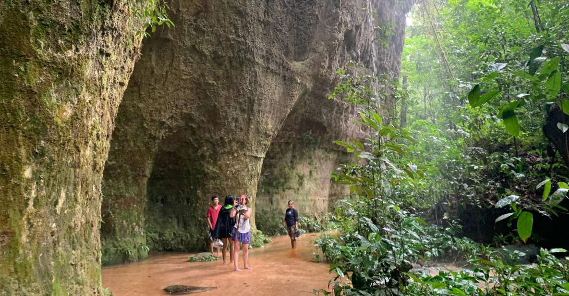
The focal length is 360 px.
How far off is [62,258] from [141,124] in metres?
5.00

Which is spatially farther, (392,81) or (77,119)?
(392,81)

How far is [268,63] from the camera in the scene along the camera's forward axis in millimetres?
10086

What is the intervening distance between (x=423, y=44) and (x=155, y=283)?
79.7 feet

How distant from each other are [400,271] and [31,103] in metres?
3.73

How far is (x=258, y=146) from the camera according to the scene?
1009 cm

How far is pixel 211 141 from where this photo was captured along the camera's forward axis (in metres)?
9.13

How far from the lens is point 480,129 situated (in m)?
8.92

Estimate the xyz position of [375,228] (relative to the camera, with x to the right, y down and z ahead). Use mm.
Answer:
(833, 730, 3287)

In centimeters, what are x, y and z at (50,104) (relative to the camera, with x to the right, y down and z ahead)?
(-218, -41, 335)

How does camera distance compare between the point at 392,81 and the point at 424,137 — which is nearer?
the point at 392,81

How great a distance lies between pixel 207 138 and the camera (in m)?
9.10

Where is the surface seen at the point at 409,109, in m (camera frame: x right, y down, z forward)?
(8.42, -2.56, 24.17)

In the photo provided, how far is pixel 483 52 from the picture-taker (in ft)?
29.0

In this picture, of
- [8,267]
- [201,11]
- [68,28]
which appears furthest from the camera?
[201,11]

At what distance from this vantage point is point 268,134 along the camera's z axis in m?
10.4

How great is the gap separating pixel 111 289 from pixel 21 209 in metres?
2.62

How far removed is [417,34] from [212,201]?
19437mm

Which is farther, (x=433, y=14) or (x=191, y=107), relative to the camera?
(x=433, y=14)

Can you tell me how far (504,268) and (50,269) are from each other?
440 cm

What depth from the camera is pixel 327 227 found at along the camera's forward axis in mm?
13766

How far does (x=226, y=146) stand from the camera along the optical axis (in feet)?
30.5

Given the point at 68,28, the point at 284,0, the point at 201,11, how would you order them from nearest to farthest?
the point at 68,28
the point at 201,11
the point at 284,0
